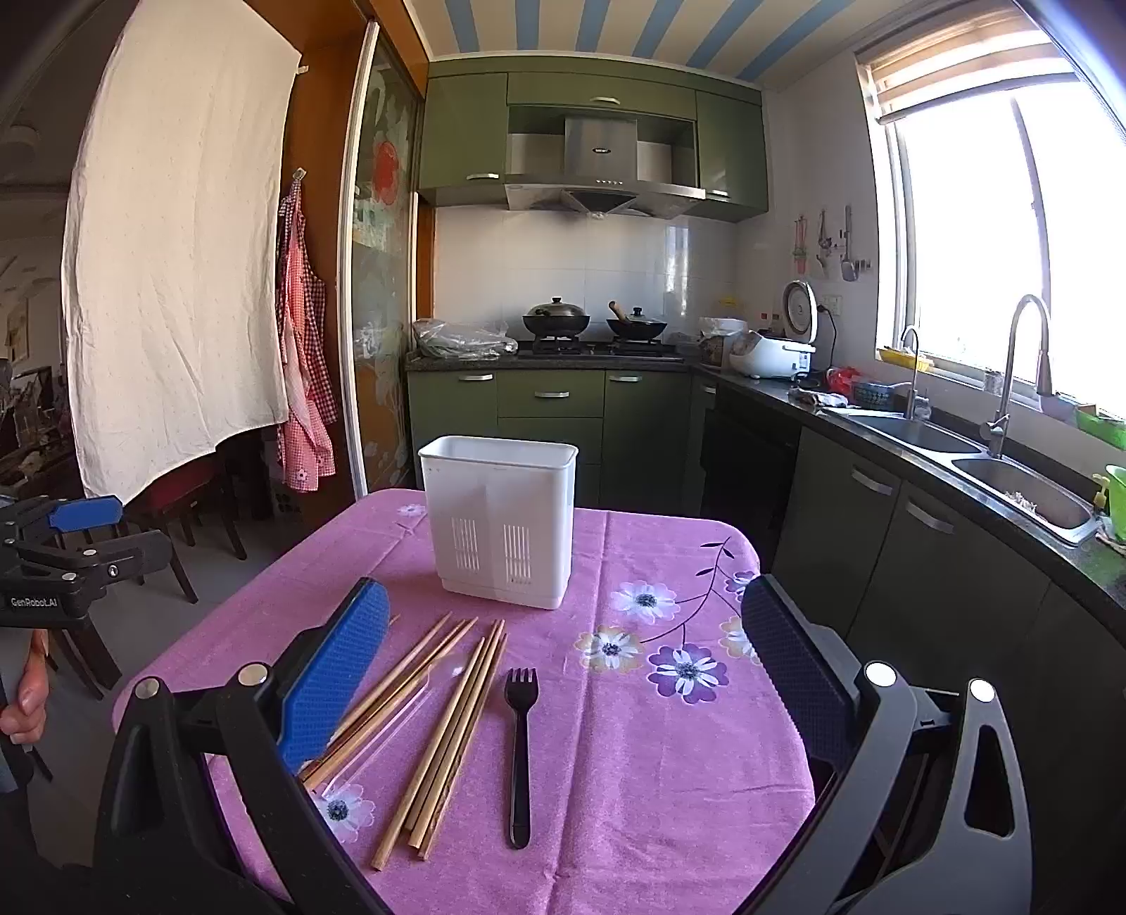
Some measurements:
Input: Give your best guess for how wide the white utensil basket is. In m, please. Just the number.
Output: 0.141
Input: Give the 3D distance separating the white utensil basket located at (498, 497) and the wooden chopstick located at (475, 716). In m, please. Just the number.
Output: 0.190
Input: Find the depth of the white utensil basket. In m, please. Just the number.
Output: 0.385
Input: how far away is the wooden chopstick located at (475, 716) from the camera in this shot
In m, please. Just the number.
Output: 0.289
